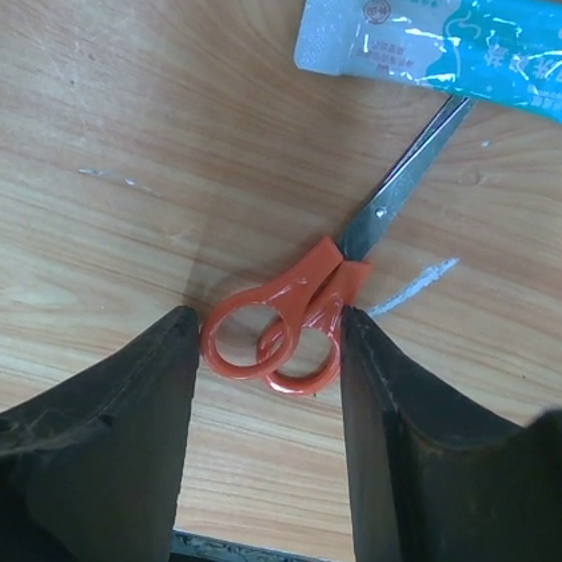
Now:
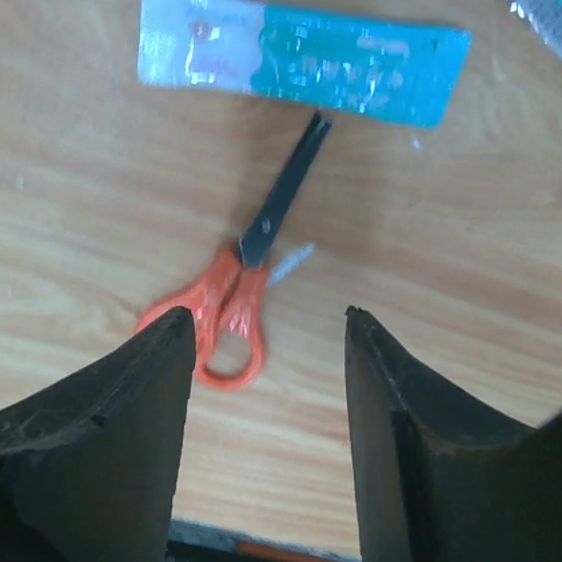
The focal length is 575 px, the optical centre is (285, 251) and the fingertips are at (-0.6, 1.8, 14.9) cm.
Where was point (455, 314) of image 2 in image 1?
out of view
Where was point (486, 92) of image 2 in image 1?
out of view
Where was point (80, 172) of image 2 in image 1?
[203, 171]
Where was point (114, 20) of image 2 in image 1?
out of view
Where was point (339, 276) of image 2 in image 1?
[480, 293]
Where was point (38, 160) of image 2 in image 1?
[155, 157]
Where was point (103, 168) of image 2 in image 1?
[230, 167]
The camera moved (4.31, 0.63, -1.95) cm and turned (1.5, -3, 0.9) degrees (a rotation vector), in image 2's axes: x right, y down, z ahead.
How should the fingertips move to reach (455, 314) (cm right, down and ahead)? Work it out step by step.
In image 1: out of view, so can't triangulate
Estimated depth ≈ 17.1 cm
Right of the camera = (x - centre x) × depth / focal length = (455 - 285) × 17.1 / 575 = 5.1 cm
Down from the camera = (y - centre y) × depth / focal length = (314 - 251) × 17.1 / 575 = 1.9 cm
From the fingertips = (right, down, depth) - fingertips = (5.1, 1.9, 17.1) - (-0.6, 1.8, 14.9) = (5.7, 0.1, 2.2) cm
Is that point where the fingertips would close? no
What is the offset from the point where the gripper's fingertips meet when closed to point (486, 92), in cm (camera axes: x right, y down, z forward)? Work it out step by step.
In image 1: out of view, so can't triangulate
Estimated depth ≈ 14.2 cm
Right of the camera = (x - centre x) × depth / focal length = (486 - 285) × 14.2 / 575 = 5.0 cm
Down from the camera = (y - centre y) × depth / focal length = (92 - 251) × 14.2 / 575 = -3.9 cm
From the fingertips = (right, down, depth) - fingertips = (5.0, -3.9, 14.2) - (-0.6, 1.8, 14.9) = (5.6, -5.7, -0.7) cm
Is that point where the fingertips would close? no
